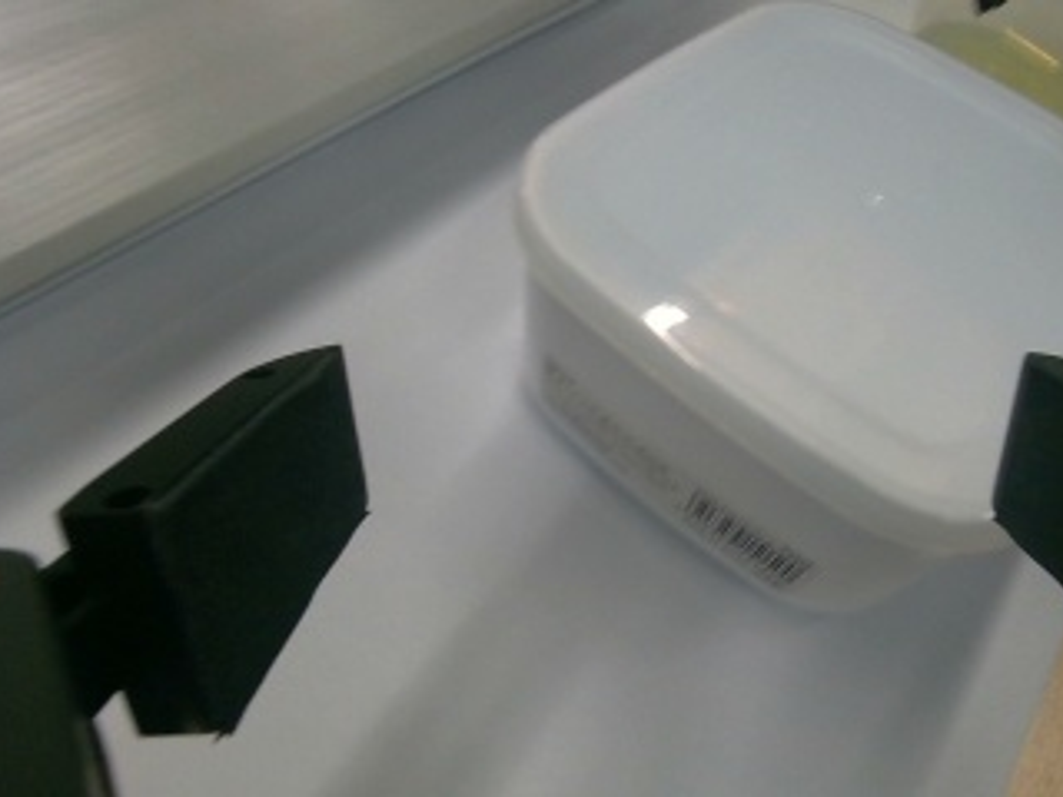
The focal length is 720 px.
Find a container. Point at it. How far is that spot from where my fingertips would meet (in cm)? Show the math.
Where the fingertips would meet: pixel (695, 411), depth ≈ 11.2 cm
Container: pixel (832, 280), depth ≈ 13.1 cm
Ahead = object depth − fingertip depth = 13.1 − 11.2 = 1.9 cm
Right of the fingertips ≈ 2.7 cm
Down from the fingertips ≈ -2.3 cm
Straight-line distance = √(ahead² + right² + down²) = √(1.9² + 2.7² + (-2.3)²) = 4.0 cm
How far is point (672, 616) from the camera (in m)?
0.159
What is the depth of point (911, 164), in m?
0.154
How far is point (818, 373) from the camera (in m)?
0.119
